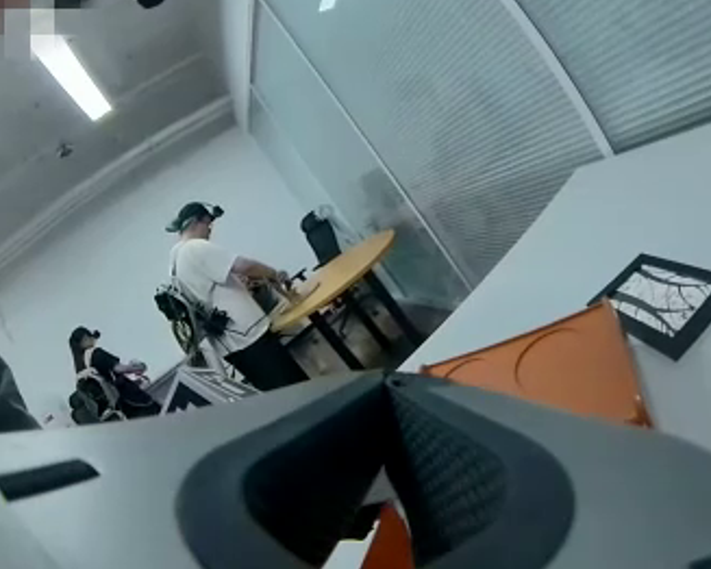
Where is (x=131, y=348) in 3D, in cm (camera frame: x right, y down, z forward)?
(-245.1, 79.3, 336.3)

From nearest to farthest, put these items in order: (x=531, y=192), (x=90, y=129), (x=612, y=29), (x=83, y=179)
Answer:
(x=612, y=29)
(x=531, y=192)
(x=90, y=129)
(x=83, y=179)

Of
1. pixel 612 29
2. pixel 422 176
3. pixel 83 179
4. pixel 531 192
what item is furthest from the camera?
pixel 83 179

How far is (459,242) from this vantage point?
1593 mm

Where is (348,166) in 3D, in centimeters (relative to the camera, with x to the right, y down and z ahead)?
(-4.9, -74.7, 198.7)

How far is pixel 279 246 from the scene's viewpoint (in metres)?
3.722

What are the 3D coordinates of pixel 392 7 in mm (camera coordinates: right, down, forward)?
(113, -932, 856)

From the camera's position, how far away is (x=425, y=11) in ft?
2.563

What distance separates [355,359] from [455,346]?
1.558 m

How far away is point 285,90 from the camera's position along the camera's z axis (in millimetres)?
1959

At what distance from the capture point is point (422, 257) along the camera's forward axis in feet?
6.808

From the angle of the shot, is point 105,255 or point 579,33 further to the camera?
point 105,255

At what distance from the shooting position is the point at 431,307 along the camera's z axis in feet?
8.479

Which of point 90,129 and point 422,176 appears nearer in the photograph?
point 422,176

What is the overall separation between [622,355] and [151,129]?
176.15 inches

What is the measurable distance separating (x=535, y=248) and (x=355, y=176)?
159.9 centimetres

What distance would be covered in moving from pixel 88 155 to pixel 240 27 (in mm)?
2608

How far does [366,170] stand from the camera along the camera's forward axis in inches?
73.09

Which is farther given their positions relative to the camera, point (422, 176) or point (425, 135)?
point (422, 176)

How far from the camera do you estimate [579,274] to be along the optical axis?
44.8cm

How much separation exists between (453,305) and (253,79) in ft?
7.812

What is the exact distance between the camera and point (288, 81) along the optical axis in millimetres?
1849

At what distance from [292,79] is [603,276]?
202.5cm
